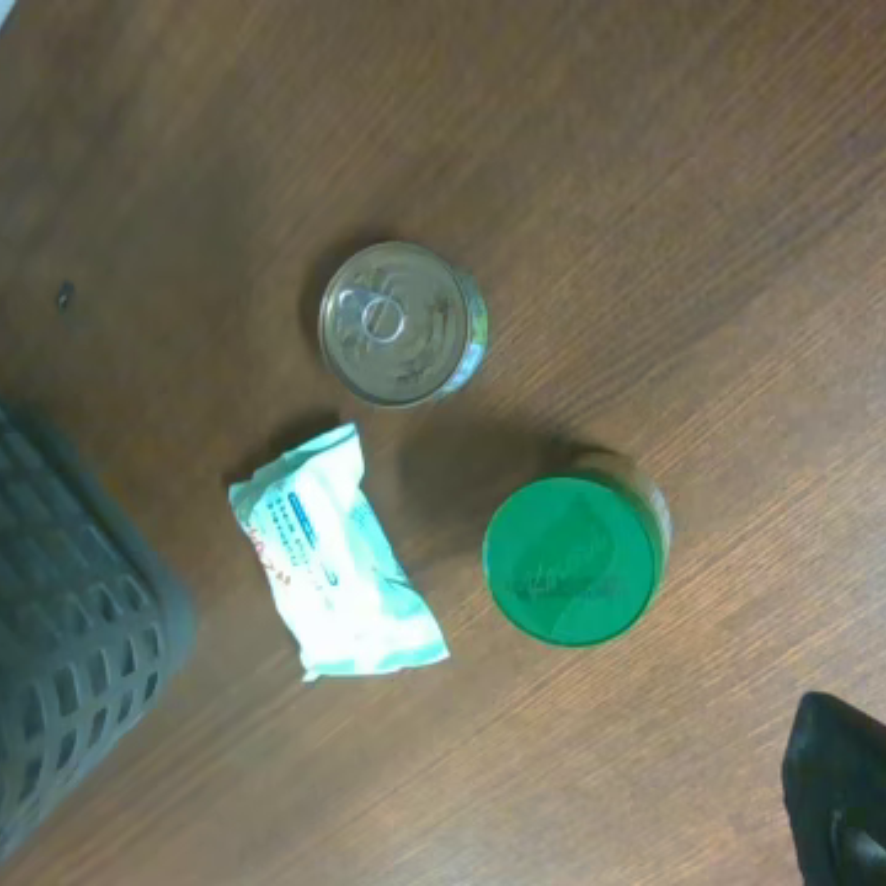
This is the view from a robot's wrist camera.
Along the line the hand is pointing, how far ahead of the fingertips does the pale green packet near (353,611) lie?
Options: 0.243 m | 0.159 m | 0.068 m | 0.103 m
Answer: 0.243 m
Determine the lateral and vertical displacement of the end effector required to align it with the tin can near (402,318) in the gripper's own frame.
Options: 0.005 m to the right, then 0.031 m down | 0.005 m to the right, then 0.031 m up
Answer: 0.005 m to the right, then 0.031 m down
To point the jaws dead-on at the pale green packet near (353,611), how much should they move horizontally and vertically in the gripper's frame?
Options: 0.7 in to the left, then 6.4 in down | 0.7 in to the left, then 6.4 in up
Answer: 0.7 in to the left, then 6.4 in down
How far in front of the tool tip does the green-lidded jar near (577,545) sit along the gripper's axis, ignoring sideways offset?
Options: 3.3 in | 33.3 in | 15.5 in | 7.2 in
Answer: 7.2 in
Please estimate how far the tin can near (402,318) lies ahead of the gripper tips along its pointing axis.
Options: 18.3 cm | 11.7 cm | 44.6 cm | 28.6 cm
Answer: 28.6 cm
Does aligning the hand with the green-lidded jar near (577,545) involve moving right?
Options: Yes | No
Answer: Yes
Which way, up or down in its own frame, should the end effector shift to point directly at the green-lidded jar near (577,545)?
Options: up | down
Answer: down
